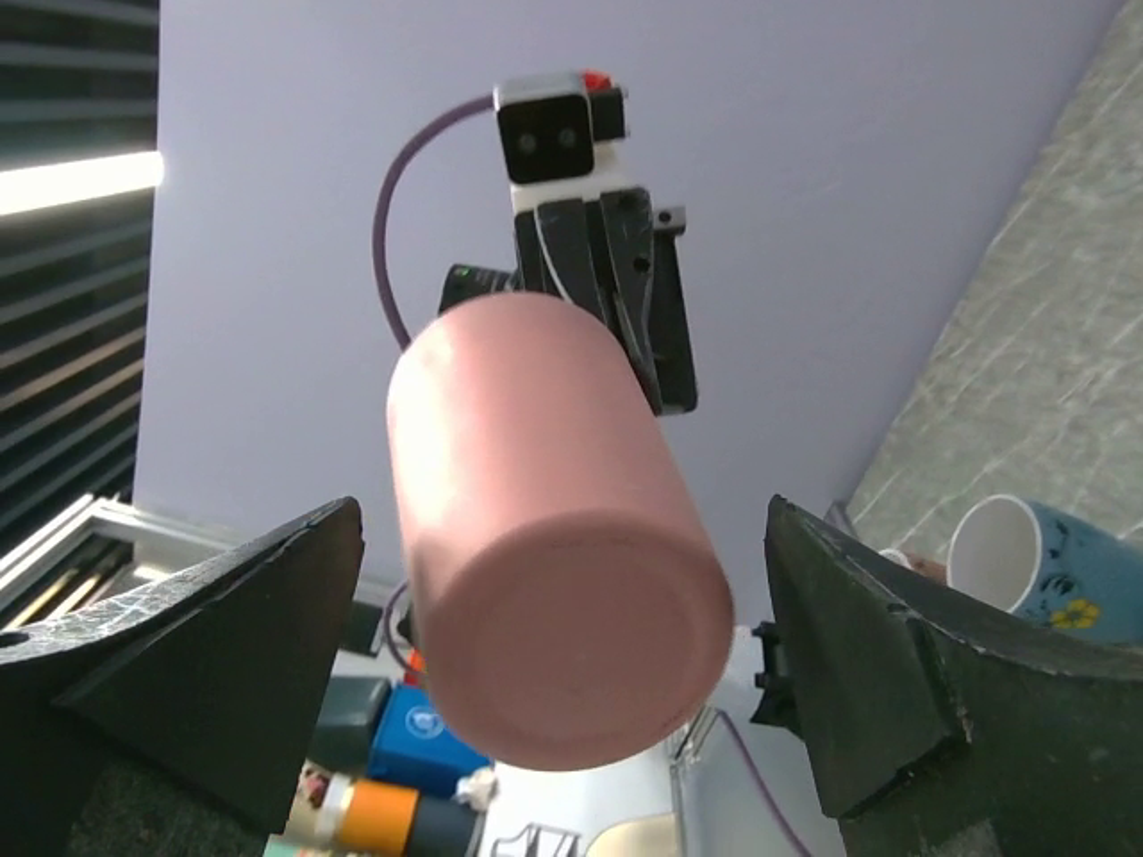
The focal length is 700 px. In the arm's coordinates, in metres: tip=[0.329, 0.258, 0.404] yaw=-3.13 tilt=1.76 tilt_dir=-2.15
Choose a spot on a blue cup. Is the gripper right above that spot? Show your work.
Blue cup: at (1061, 575)
Spot straight below the gripper: (559, 511)
Gap right in the picture: about -0.034 m, ignoring height (the point only appears right of the landing spot because of the viewpoint)
Gap up in the picture: about 0.224 m, ignoring height (the point only appears below the landing spot because of the viewpoint)
Picture right, in the arm's axes = (cos(yaw), sin(yaw)) = (cos(-3.13), sin(-3.13)) = (-1.000, -0.012)
Picture up, in the arm's axes = (-sin(yaw), cos(yaw)) = (0.012, -1.000)
Move = gap right * picture right + gap up * picture up = -0.034 * (-1.000, -0.012) + 0.224 * (0.012, -1.000) = (0.037, -0.224) m
Goal = tip + move = (0.329, 0.258) + (0.037, -0.224) = (0.366, 0.034) m
Length of the move = sqrt(0.037^2 + (-0.224)^2) = 0.227 m
Lined up (within 0.02 m)? 0.227 >= 0.02, so no
